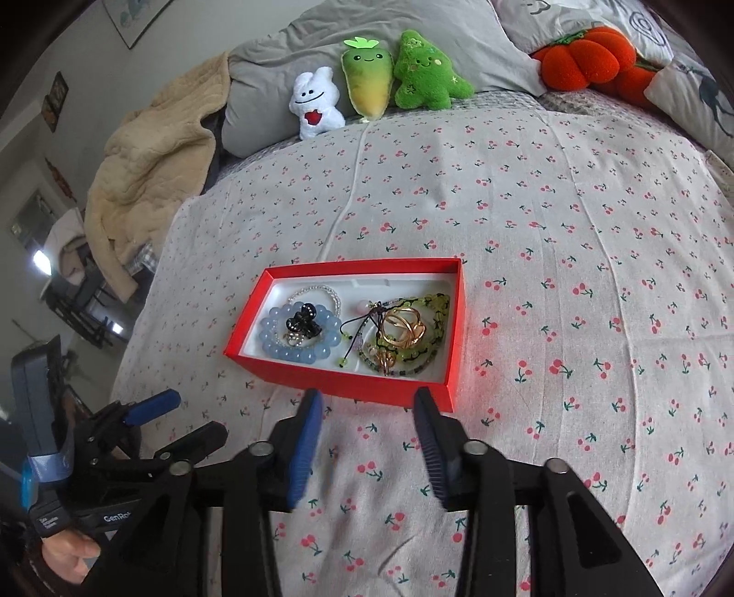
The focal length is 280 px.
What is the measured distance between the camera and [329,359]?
0.20 meters

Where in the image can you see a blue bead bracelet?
[275, 338]

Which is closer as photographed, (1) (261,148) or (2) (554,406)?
(2) (554,406)

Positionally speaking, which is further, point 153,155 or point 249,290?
point 153,155

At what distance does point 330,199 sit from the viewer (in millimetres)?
372

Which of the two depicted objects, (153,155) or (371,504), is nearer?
(371,504)

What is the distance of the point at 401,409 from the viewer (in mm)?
196

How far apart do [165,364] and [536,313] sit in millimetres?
446

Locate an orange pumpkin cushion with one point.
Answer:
(587, 60)

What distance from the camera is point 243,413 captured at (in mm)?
235

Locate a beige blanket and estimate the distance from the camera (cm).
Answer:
[152, 170], 64.8 cm

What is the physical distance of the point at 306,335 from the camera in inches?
8.47

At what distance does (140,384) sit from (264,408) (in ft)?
0.98

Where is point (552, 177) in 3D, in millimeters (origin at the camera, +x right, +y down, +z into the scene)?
(221, -175, 255)

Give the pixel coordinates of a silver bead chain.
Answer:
[317, 290]

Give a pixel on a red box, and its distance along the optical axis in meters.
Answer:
[340,381], 0.181 meters

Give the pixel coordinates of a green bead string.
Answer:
[427,322]

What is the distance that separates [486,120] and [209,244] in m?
0.54

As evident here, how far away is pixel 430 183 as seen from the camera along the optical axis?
0.30 m

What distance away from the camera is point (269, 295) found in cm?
25.0

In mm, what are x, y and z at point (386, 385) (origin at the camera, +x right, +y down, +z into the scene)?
(11, 37, 166)

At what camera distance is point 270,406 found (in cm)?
23.1

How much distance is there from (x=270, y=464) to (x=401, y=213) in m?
0.28
